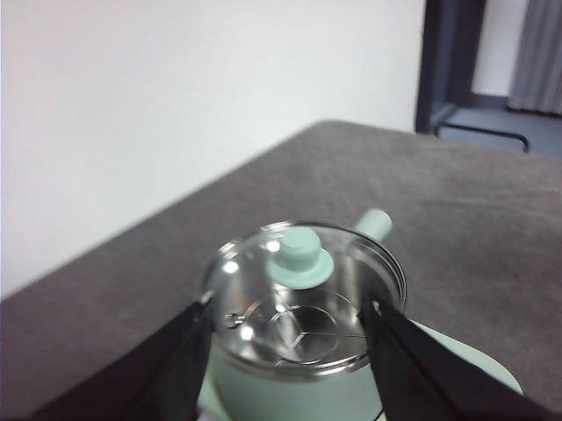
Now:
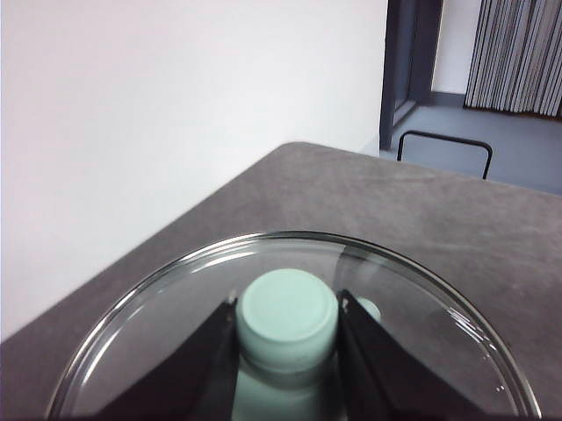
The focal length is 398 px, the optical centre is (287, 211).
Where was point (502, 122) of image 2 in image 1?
[547, 124]
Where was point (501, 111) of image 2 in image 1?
[546, 114]
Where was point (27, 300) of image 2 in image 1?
[93, 228]
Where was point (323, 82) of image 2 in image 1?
[356, 66]
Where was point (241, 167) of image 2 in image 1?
[277, 138]
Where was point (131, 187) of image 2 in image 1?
[181, 142]
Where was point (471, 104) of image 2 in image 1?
[514, 107]
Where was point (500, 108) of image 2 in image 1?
[544, 110]
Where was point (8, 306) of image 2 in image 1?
[78, 231]
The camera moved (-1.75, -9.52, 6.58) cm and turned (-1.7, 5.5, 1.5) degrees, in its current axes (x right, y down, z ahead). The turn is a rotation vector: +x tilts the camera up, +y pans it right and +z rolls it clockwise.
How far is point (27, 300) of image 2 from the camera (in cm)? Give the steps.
In image 1: (93, 228)
Lens distortion: small
Corrected for the turn = (93, 228) rotated by (1.7, -5.5, -1.5) degrees = (44, 223)
Parallax in y = 223 - 300 = -77 px
Pixels from centre = 223 - 211 = 12 px
Depth = (focal length * move down - pixels from centre * move ahead) / parallax = (398 * (-9.52) - 12 * 6.58) / (-77) = (-3788.96 - 78.96) / (-77) = -3867.92 / (-77) = 50.2 cm
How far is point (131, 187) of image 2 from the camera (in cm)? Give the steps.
In image 1: (181, 142)
Lens distortion: small
Corrected for the turn = (181, 142) rotated by (1.7, -5.5, -1.5) degrees = (136, 131)
Parallax in y = 131 - 187 = -56 px
Pixels from centre = 131 - 211 = -80 px
Depth = (focal length * move down - pixels from centre * move ahead) / parallax = (398 * (-9.52) - (-80) * 6.58) / (-56) = (-3788.96 - (-526.4)) / (-56) = -3262.56 / (-56) = 58.3 cm
